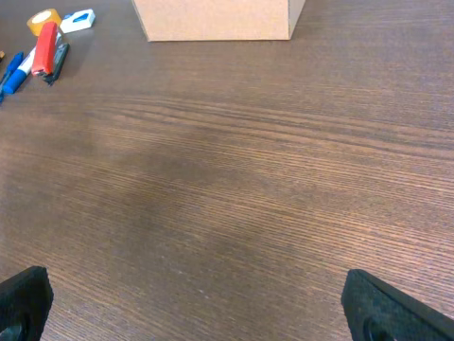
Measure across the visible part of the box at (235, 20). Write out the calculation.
Real size ≈ 19.6 cm
Endpoints: (140, 20), (296, 20)
Size in the image = 296 - 140 = 156 px
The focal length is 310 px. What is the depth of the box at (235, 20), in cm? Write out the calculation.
Distance from the camera = focal length × real size / size in the image = 310 × 19.6 / 156 = 38.9 cm
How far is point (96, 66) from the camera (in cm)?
42.0
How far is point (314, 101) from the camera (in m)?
0.28
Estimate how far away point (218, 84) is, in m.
0.33
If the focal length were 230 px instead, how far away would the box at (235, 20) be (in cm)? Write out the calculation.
Distance from the camera = focal length × real size / size in the image = 230 × 19.6 / 156 = 28.9 cm
